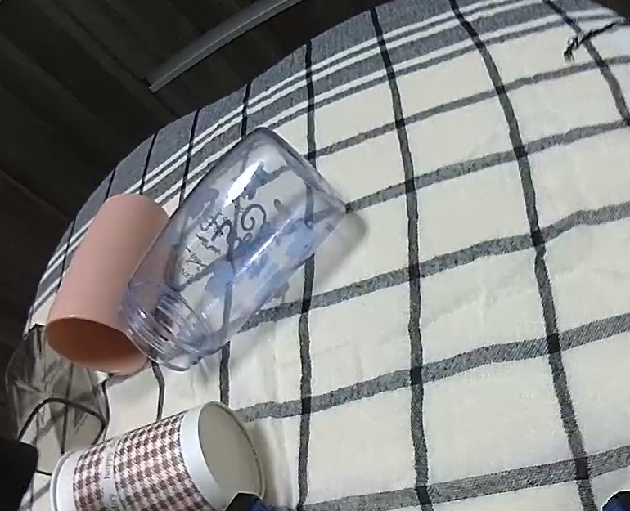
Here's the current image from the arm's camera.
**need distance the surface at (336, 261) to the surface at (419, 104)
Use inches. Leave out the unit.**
4.5

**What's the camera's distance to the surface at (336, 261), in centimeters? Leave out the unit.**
26.7

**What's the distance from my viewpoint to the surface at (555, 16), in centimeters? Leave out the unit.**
28.3

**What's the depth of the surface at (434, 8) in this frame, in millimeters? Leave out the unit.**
355

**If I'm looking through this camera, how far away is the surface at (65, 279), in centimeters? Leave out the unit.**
30.4

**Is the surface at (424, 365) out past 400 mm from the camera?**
No.

